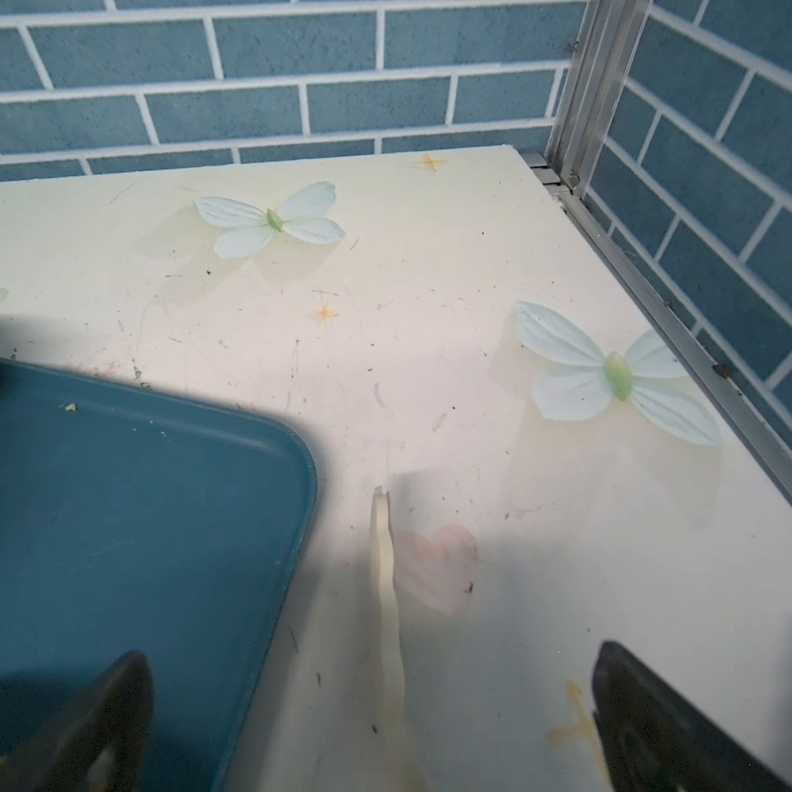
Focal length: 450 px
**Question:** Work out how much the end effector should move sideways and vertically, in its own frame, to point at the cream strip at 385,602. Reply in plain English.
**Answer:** Move 9 mm to the right and 42 mm down.

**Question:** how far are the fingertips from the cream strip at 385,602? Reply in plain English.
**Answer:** Roughly 69 mm.

